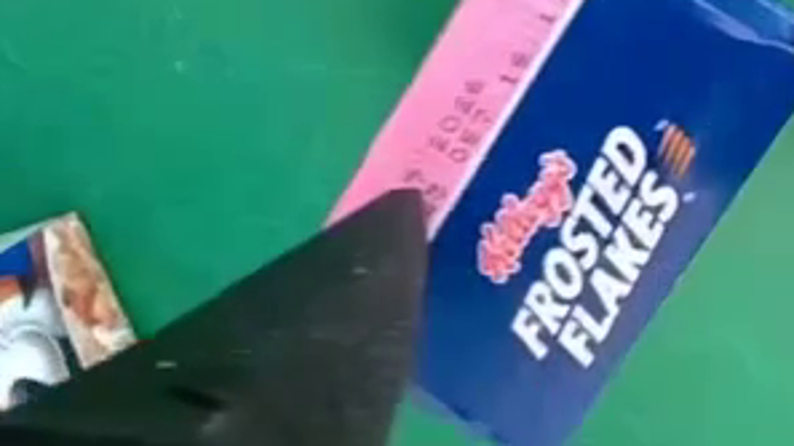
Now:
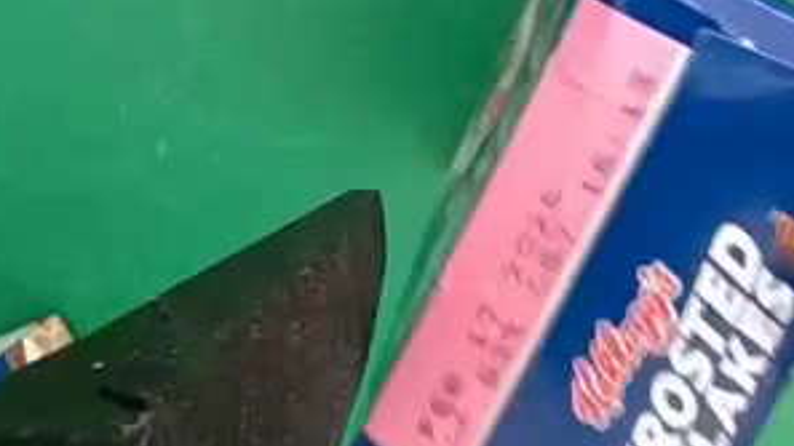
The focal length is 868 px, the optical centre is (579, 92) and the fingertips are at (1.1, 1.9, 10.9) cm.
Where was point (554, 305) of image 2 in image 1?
[471, 174]
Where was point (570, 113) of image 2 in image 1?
[496, 15]
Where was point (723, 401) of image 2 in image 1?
[605, 283]
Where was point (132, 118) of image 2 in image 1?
[151, 31]
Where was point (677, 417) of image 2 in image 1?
[565, 289]
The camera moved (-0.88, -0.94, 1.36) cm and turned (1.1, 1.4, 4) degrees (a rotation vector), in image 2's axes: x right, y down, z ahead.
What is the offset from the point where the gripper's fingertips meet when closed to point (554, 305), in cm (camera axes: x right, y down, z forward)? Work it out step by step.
In image 1: (471, 174)
Lens distortion: small
Without the rotation = (471, 174) rotated by (-1.1, -1.4, -4) degrees = (456, 199)
Parallax in y = 199 - 305 = -106 px
Pixels from centre = 199 - 92 = 107 px
Depth = (focal length · move down - pixels from centre · move ahead) / parallax = (868 · (-0.94) - 107 · 1.36) / (-106) = (-815.92 - 145.52) / (-106) = -961.44 / (-106) = 9.1 cm
Right of the camera = (x - centre x) · depth / focal length = (554 - 579) · 9.1 / 868 = -0.3 cm
Down from the camera = (y - centre y) · depth / focal length = (305 - 92) · 9.1 / 868 = 2.2 cm
From the fingertips = (right, down, depth) - fingertips = (-0.3, 2.2, 9.1) - (1.1, 1.9, 10.9) = (-1.4, 0.3, -1.8) cm
Would the fingertips close on that exact spot? yes
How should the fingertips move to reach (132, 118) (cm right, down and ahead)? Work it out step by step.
In image 1: (151, 31)
Lens distortion: small
Without the rotation = (151, 31) rotated by (-1.1, -1.4, -4) degrees = (122, 78)
Parallax in y = 78 - 118 = -40 px
Pixels from centre = 78 - 92 = -14 px
Depth = (focal length · move down - pixels from centre · move ahead) / parallax = (868 · (-0.94) - (-14) · 1.36) / (-40) = (-815.92 - (-19.04)) / (-40) = -796.88 / (-40) = 19.9 cm
Right of the camera = (x - centre x) · depth / focal length = (132 - 579) · 19.9 / 868 = -10.2 cm
Down from the camera = (y - centre y) · depth / focal length = (118 - 92) · 19.9 / 868 = 0.6 cm
From the fingertips = (right, down, depth) - fingertips = (-10.2, 0.6, 19.9) - (1.1, 1.9, 10.9) = (-11.3, -1.3, 9.0) cm
Would the fingertips close on that exact spot? no
